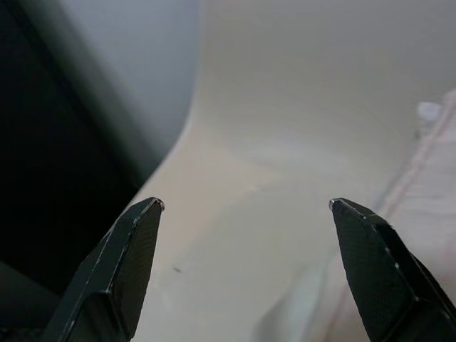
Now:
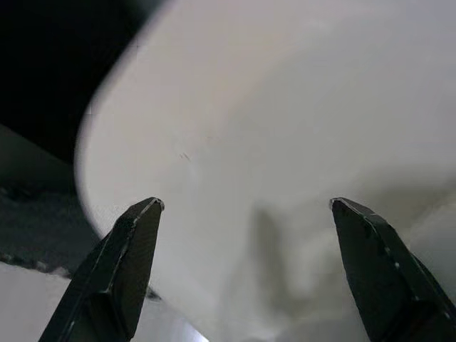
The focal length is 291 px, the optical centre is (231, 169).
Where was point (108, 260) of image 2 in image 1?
on the gripper
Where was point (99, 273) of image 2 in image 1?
on the gripper
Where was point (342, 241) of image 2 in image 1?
on the gripper
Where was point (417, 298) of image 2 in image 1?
on the gripper
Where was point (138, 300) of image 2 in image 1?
on the gripper
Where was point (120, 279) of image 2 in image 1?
on the gripper
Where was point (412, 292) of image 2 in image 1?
on the gripper
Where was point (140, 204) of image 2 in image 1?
on the gripper
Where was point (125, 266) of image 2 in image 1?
on the gripper
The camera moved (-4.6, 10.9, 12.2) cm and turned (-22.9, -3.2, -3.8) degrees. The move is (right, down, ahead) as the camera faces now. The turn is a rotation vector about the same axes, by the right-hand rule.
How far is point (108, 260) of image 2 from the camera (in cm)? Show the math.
Match in image 1: it moves with the camera, so can't triangulate
Estimated depth ≈ 7.3 cm
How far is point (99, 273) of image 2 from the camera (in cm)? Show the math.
Match in image 1: it moves with the camera, so can't triangulate
Estimated depth ≈ 7.0 cm
